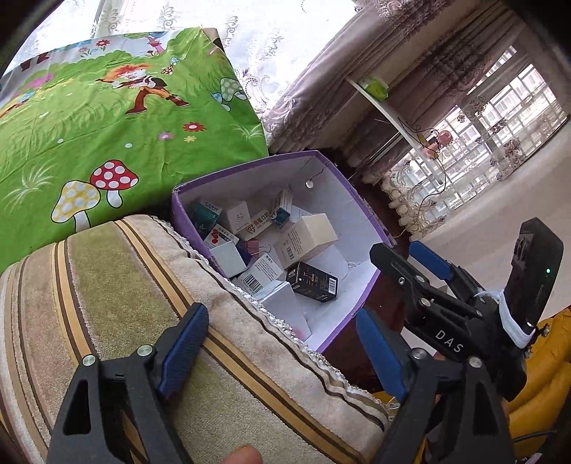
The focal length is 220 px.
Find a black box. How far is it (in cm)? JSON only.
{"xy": [308, 281], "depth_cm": 34.5}
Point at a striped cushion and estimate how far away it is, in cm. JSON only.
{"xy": [104, 290], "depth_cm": 9.0}
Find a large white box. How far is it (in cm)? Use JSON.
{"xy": [260, 179], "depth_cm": 35.3}
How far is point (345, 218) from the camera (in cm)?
43.1
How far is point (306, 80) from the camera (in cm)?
80.6
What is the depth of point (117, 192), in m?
0.184
